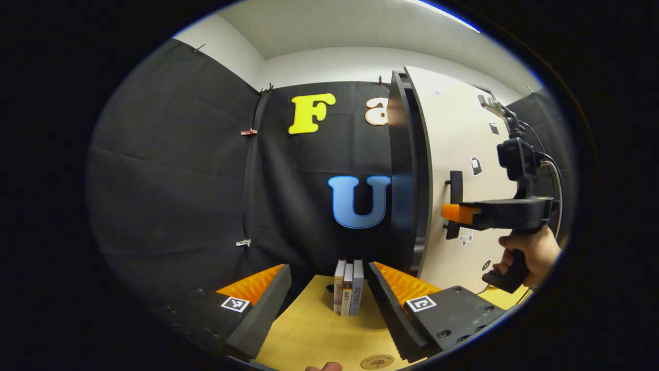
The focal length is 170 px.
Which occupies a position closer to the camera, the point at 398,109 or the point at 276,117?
the point at 398,109

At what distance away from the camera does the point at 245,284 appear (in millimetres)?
95

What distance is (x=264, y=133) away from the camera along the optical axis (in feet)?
2.971

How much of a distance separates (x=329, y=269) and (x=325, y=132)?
88.2 centimetres

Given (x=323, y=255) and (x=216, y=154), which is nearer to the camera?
(x=216, y=154)

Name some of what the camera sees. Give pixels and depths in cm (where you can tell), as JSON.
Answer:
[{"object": "yellow-brown table", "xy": [309, 330]}, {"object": "round tan coaster", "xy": [377, 361]}, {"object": "handle", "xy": [455, 198], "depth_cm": 18.6}]

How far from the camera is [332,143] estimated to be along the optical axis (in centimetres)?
85.8

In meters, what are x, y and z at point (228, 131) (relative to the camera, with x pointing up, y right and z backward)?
(0.333, -0.525, -0.705)

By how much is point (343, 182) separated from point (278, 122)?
57.6 cm

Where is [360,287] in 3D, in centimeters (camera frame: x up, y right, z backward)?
(-37.7, 10.6, -44.8)

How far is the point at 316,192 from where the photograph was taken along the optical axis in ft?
2.818

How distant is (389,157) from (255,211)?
0.821 metres

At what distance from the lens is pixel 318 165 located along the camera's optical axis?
33.92 inches

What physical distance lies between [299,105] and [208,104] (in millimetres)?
552

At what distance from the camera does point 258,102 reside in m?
0.913

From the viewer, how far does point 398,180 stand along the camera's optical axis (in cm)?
50.7

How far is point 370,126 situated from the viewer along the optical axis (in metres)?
0.833

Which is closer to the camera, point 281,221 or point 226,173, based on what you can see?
point 226,173
